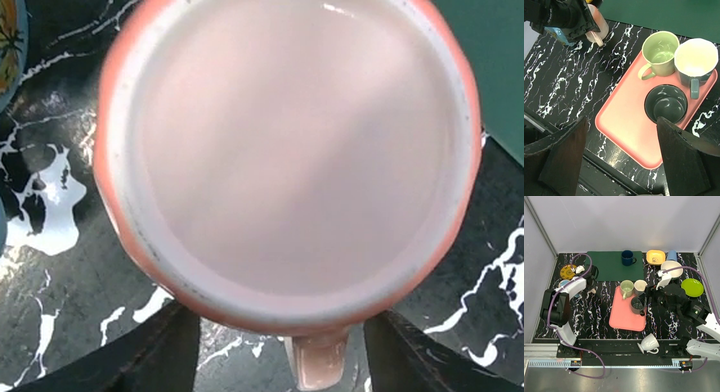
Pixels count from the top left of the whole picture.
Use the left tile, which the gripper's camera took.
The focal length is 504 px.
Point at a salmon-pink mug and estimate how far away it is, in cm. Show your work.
Position in the image: (288, 140)
Edge pixels: (127, 21), (444, 252)
Apparent size = sqrt((444 - 127)^2 + (252 - 21)^2) = 392 px
True size ≈ 7.6 cm
Depth = focal length * true size / apparent size = 504 * 7.6 / 392 = 9.8 cm
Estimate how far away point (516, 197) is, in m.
0.200
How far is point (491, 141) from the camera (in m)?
0.194
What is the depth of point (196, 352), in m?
0.137
